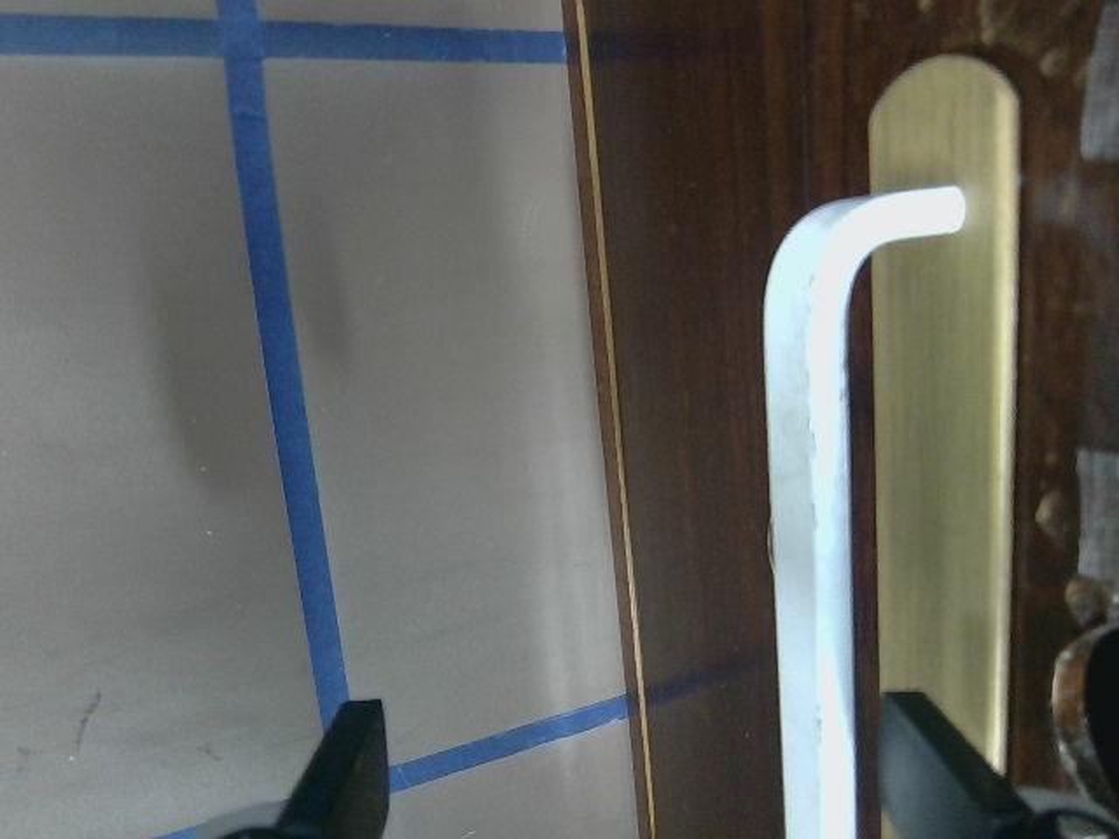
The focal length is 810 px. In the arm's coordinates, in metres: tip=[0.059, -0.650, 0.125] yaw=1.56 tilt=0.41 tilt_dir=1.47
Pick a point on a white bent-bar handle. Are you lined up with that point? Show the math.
White bent-bar handle: at (813, 271)
Where the gripper would land: (453, 543)
Offset right in the picture ≈ 0.016 m
Offset up in the picture ≈ 0.085 m
Picture right, in the arm's axes = (cos(yaw), sin(yaw)) = (cos(1.56), sin(1.56)) = (0.011, 1.000)
Picture up, in the arm's axes = (-sin(yaw), cos(yaw)) = (-1.000, 0.011)
Move = offset right · picture right + offset up · picture up = 0.016 · (0.011, 1.000) + 0.085 · (-1.000, 0.011) = (-0.085, 0.017) m
Target = tip + move = (0.059, -0.650) + (-0.085, 0.017) = (-0.026, -0.633) m
Distance to move = √((-0.085)² + 0.017²) = 0.087 m
Lined up (within 0.02 m)? 0.087 ≥ 0.02, so no
